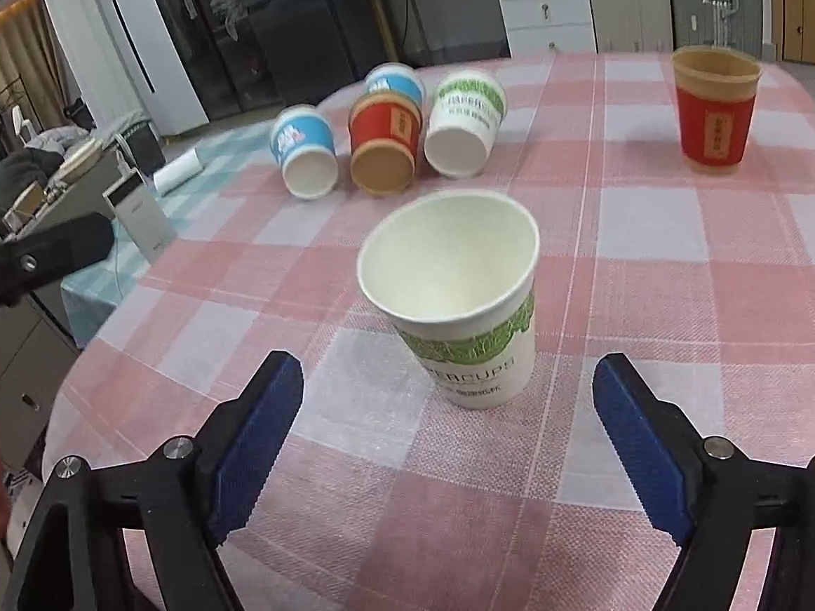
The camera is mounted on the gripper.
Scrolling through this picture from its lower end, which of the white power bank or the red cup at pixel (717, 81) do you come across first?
the white power bank
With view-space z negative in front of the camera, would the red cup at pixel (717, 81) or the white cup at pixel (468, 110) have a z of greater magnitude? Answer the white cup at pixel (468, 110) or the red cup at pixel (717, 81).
the white cup
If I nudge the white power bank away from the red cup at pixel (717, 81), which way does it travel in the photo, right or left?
left
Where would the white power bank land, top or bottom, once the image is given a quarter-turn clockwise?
top
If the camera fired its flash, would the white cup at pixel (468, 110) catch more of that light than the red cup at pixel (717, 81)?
no
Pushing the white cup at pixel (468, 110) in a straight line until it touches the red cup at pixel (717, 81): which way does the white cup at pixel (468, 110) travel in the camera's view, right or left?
right
